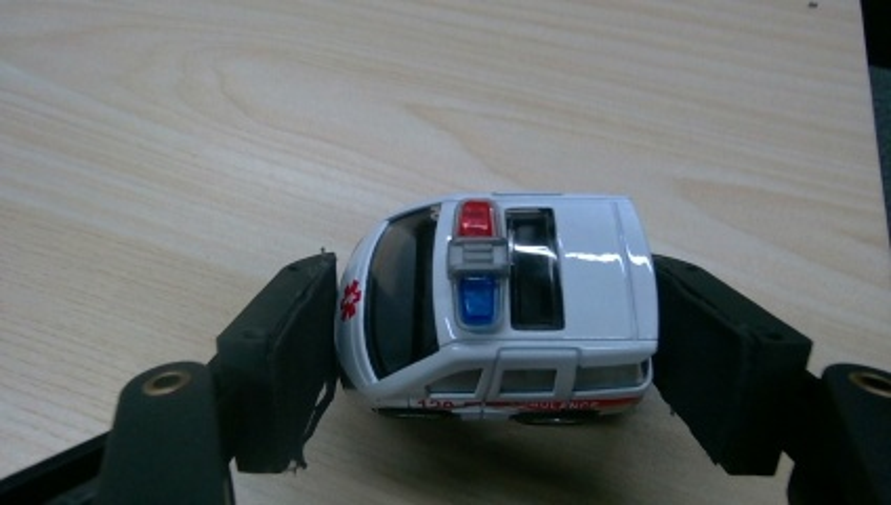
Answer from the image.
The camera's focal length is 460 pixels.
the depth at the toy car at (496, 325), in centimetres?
6.5 cm.
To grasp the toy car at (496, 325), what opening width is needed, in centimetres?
5.2 cm.
